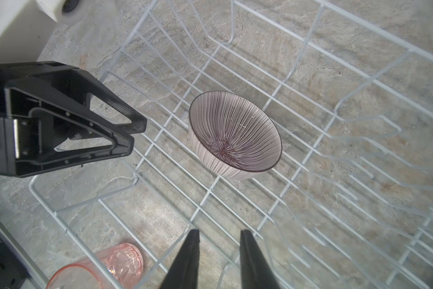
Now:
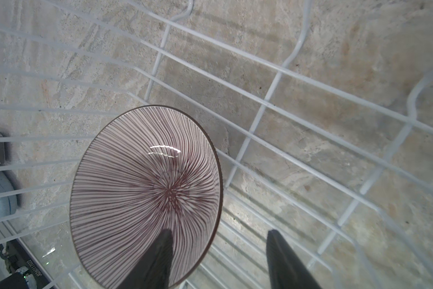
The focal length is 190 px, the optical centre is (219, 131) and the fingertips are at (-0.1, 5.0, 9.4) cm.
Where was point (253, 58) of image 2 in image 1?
[266, 73]
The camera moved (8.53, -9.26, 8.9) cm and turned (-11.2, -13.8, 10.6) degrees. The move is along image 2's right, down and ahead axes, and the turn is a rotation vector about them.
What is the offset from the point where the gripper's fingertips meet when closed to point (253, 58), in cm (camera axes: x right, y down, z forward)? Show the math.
In image 1: (266, 73)
Lens distortion: small
Corrected for the turn = (266, 73) rotated by (11.2, 13.8, -10.6) degrees = (308, 7)
Disparity in x = 308 − 253 = 55 px
Pixels from centre = 308 − 219 = 89 px
Depth = (focal length × move right − pixels from centre × move ahead) / disparity = (190 × 8.53 − 89 × 8.9) / 55 = (1620.7 − 792.1) / 55 = 828.6 / 55 = 15.1 cm
Right of the camera ≈ 2.6 cm
Down from the camera ≈ -5.4 cm
Offset = (right, down, depth) − fingertips = (2.6, -5.4, 15.1) − (-0.1, 5.0, 9.4) = (2.7, -10.4, 5.7) cm
Would the fingertips close on that exact spot? no
